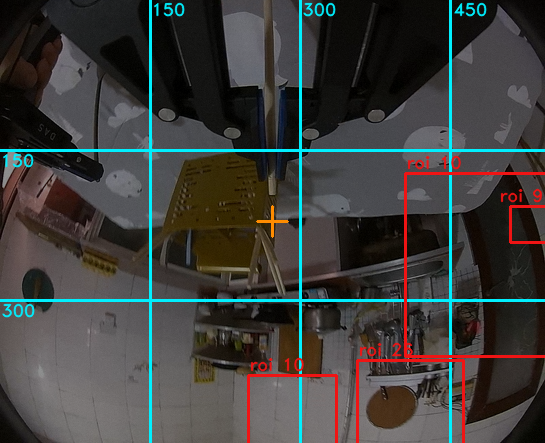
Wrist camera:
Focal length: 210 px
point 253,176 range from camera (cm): 28
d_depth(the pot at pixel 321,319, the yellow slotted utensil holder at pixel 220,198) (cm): 87
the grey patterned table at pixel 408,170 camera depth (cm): 30
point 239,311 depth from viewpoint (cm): 206
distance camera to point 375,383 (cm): 99
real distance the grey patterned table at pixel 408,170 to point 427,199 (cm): 12
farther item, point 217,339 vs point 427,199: point 217,339
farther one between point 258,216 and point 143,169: point 143,169
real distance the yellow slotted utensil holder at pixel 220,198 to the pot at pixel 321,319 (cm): 112
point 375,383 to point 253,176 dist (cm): 152
